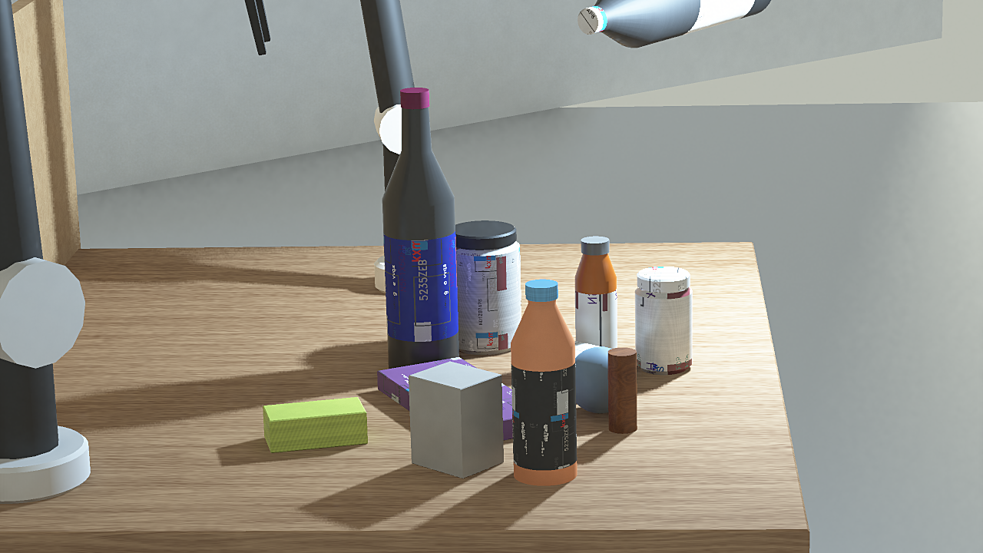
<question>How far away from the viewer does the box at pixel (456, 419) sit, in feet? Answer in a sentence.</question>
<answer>The range from the camera to the box at pixel (456, 419) is 7.3 ft.</answer>
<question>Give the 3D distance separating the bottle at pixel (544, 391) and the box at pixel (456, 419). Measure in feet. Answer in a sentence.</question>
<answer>Measured in 3D, the distance from the bottle at pixel (544, 391) to the box at pixel (456, 419) is 0.3 ft.</answer>
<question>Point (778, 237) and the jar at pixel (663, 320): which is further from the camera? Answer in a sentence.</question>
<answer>Between the jar at pixel (663, 320) and point (778, 237), the one that lies farther from the camera is point (778, 237).</answer>
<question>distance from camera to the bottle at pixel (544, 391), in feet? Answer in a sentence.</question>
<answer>Relative to the camera, the bottle at pixel (544, 391) sits at a depth of 7.2 ft.</answer>
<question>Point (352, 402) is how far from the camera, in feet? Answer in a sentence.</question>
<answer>In this image, the depth of point (352, 402) is roughly 7.7 ft.</answer>
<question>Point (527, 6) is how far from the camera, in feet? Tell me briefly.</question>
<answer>From the lens, point (527, 6) is about 22.3 ft away.</answer>
